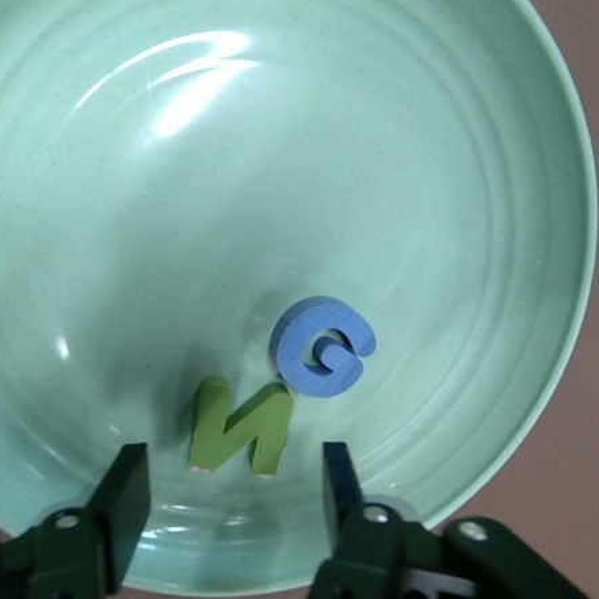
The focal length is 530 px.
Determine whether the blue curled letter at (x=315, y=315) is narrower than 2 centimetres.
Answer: No
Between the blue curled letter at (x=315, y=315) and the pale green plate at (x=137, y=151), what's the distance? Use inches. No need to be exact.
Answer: Roughly 3 inches
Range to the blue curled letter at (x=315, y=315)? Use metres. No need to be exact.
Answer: Roughly 0.16 metres
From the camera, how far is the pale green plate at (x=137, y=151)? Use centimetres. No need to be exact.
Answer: Roughly 15 centimetres
